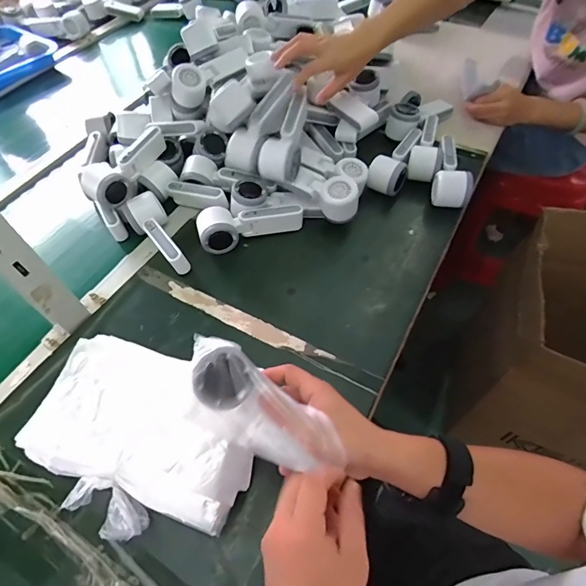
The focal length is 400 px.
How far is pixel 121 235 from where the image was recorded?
66.3 cm

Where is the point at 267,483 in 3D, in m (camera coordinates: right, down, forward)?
(-0.029, 0.215, 0.450)

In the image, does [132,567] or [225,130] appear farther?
[225,130]

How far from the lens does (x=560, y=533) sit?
0.35 metres

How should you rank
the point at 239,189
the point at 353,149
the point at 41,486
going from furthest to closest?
the point at 353,149 → the point at 239,189 → the point at 41,486

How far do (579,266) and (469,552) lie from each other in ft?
2.62

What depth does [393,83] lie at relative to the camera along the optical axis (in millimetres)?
796

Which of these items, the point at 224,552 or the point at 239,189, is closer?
the point at 224,552

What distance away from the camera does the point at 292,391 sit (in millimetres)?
401

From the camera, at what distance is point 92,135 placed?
76.9cm

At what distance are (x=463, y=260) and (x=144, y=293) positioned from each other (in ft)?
3.24

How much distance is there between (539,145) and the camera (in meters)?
0.92

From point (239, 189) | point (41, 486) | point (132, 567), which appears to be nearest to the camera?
point (132, 567)

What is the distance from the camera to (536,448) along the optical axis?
959mm

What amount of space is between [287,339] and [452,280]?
3.215 feet

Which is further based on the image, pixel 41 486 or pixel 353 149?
pixel 353 149

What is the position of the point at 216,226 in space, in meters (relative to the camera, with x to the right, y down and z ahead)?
(-0.117, -0.101, 0.609)

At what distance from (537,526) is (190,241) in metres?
0.57

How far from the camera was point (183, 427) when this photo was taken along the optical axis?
0.43 meters

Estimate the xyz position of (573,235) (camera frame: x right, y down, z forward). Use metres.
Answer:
(0.648, -0.132, 0.920)

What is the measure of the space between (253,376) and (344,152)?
0.51m

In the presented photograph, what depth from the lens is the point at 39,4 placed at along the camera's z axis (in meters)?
1.16

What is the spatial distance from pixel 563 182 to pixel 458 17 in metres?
0.53
